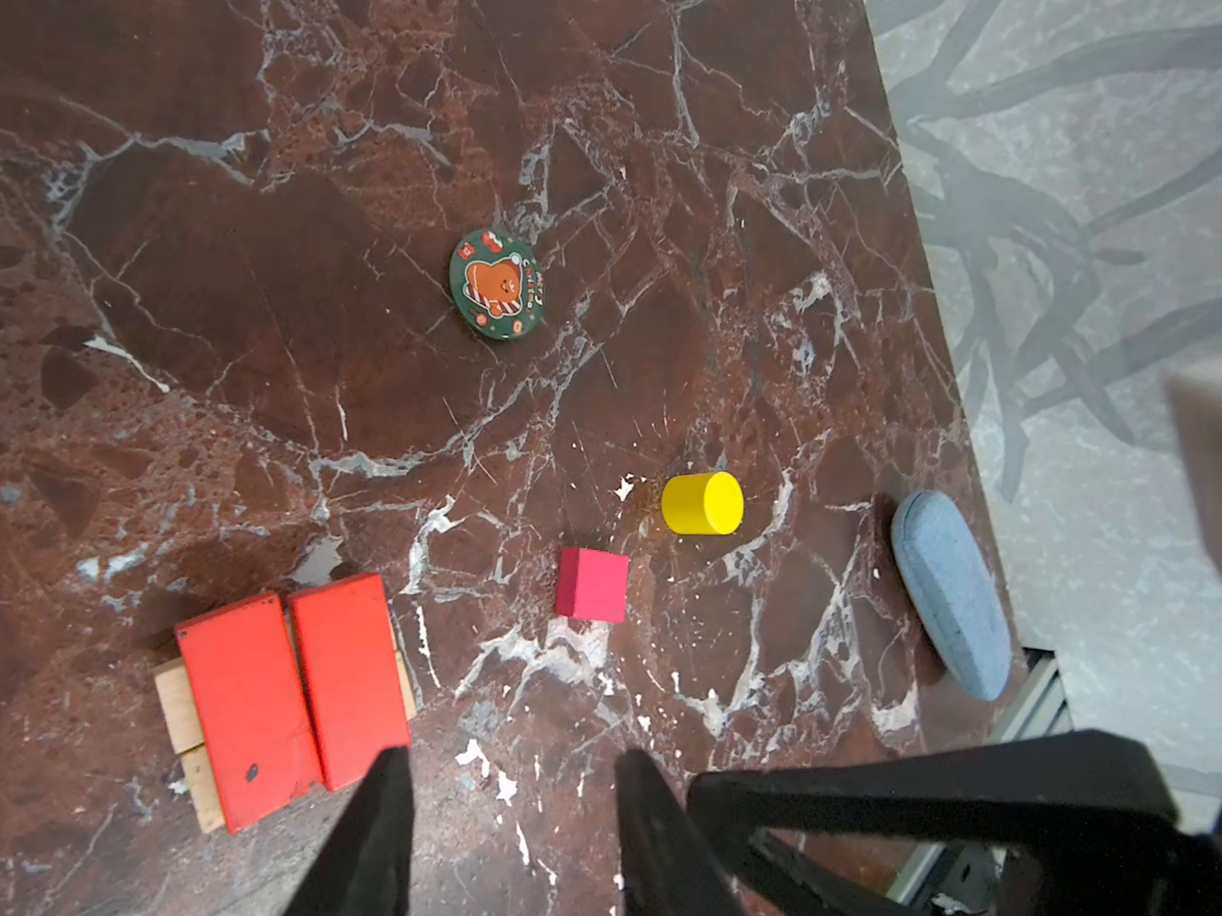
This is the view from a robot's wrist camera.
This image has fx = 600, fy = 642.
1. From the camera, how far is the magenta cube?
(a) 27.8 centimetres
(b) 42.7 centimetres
(a)
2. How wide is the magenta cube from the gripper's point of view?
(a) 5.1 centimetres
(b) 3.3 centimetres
(b)
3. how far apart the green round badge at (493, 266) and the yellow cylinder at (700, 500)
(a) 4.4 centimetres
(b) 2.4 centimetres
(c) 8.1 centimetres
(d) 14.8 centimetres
(d)
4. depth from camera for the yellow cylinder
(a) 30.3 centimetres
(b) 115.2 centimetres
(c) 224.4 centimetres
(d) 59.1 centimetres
(a)
